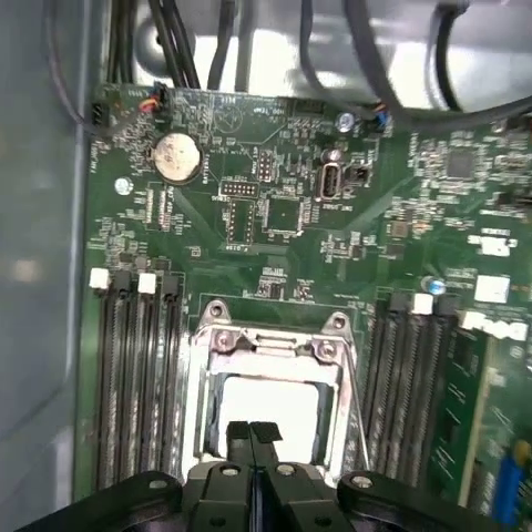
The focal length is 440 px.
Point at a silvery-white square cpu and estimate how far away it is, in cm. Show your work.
Pixel: (270, 403)
Edges: (219, 415), (317, 423)
Size in pixels = sqrt((317 - 219)^2 + (423 - 415)^2) = 98 px
Real size ≈ 4.5 cm
Distance from the camera = focal length * real size / size in pixels = 440 * 4.5 / 98 = 20.2 cm
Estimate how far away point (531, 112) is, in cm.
18.9
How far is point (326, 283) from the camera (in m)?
0.201
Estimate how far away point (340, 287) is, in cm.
20.1
